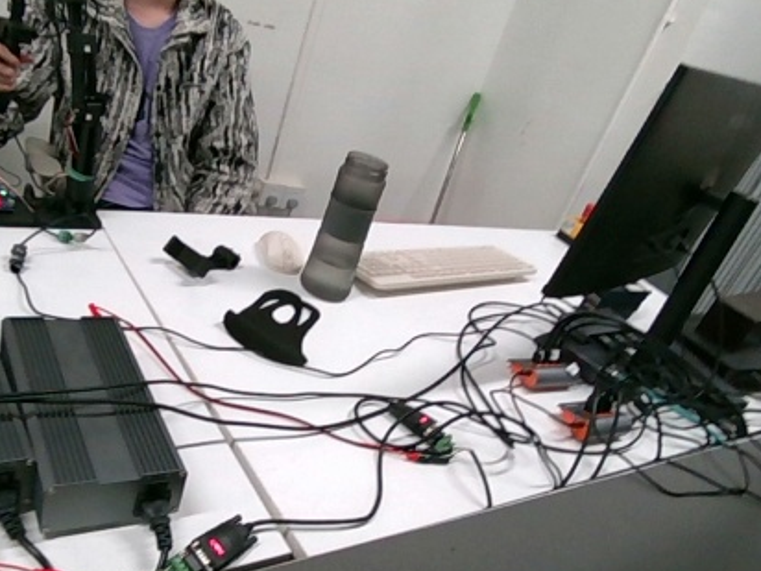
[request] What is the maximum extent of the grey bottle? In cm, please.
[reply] About 22.0 centimeters.
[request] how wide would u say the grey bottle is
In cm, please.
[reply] About 6.7 centimeters.
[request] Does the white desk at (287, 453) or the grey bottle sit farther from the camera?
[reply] The grey bottle.
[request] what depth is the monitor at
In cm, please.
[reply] About 92.8 centimeters.
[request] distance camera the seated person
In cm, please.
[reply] About 147.8 centimeters.
